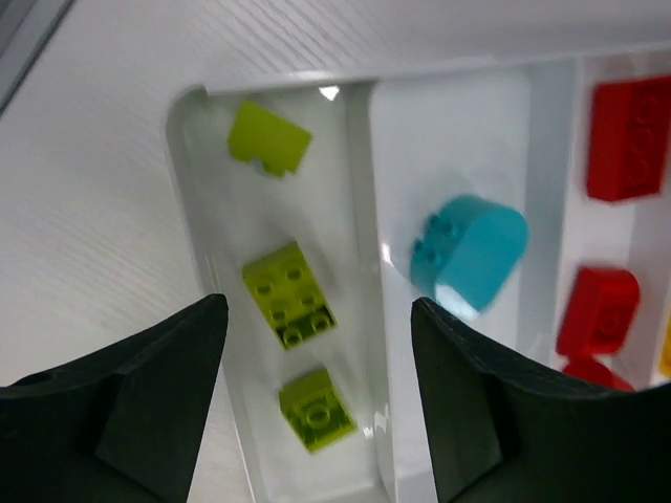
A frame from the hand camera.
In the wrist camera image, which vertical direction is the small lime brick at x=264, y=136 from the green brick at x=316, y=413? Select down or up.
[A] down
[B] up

B

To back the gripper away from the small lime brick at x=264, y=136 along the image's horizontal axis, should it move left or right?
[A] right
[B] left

A

